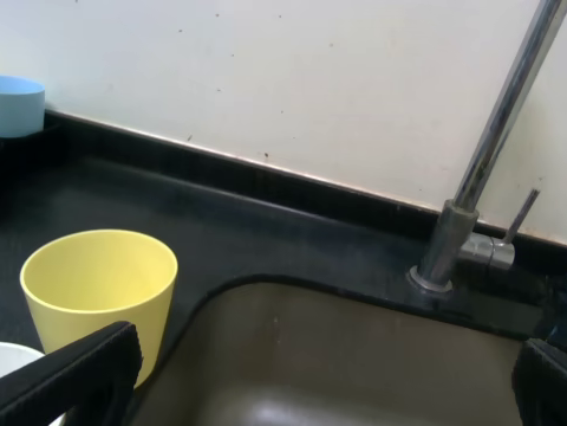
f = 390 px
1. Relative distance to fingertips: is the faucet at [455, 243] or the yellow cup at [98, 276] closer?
the yellow cup
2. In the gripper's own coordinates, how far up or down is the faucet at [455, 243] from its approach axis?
down 13.2 cm
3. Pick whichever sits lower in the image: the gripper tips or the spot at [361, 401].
the spot at [361, 401]
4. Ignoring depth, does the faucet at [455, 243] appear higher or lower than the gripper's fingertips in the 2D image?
higher
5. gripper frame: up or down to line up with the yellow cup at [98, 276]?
down
